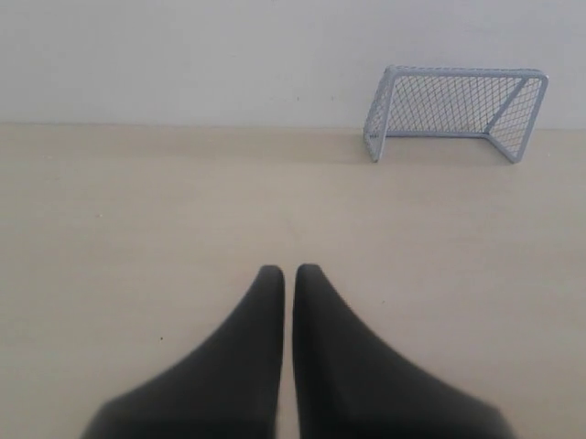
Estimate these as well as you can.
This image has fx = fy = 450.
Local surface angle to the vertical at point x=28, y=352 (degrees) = 90
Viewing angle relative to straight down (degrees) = 56
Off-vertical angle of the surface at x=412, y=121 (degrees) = 1
